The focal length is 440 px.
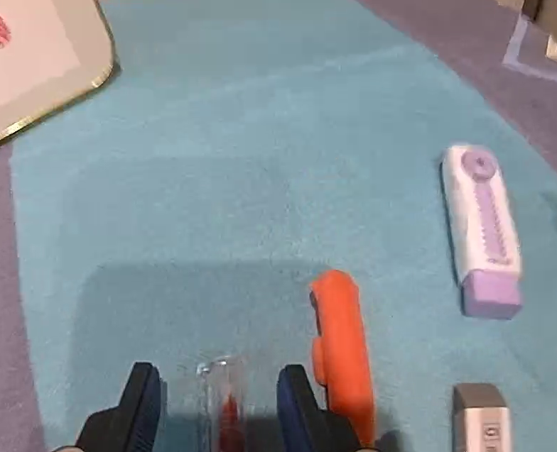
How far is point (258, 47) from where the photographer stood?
249 millimetres

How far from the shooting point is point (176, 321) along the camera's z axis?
14.0 cm

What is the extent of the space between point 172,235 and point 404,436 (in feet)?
0.36

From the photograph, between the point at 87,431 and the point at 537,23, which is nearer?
the point at 87,431

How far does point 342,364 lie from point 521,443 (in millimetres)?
70

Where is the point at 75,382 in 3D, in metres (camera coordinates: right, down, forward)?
(-0.065, 0.050, 0.124)

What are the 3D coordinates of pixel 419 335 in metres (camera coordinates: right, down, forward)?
(0.048, 0.036, 0.138)

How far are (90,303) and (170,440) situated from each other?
5.8 cm

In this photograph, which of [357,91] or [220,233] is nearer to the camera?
[220,233]

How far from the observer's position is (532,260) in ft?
0.52

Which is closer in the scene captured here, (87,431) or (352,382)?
(87,431)

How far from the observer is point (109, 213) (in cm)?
16.8

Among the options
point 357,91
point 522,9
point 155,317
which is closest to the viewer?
point 155,317

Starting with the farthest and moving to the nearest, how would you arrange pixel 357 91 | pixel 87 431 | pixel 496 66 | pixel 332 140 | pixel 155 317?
pixel 496 66 > pixel 357 91 > pixel 332 140 > pixel 155 317 > pixel 87 431

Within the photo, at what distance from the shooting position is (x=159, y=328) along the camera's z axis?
0.453ft

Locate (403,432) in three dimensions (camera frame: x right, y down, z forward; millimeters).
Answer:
(40, 61, 118)

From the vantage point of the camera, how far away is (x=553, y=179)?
0.19 metres

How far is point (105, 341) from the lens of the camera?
0.13 m

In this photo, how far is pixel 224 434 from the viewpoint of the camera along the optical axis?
11.1cm

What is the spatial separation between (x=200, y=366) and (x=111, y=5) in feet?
1.00

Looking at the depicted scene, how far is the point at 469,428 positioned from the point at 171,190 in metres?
0.14

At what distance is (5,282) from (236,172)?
0.11 meters

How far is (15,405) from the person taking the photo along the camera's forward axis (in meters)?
0.12
